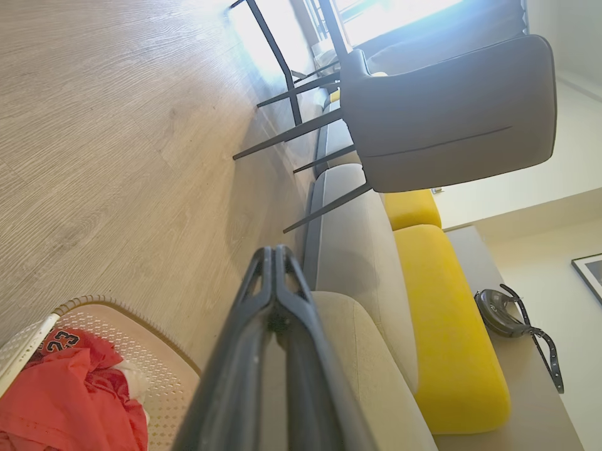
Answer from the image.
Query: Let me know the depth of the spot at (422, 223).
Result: 7.5 ft
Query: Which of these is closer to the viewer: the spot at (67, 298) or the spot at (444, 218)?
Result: the spot at (67, 298)
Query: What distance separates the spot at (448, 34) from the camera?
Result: 10.3 ft
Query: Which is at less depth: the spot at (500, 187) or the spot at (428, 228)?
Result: the spot at (428, 228)
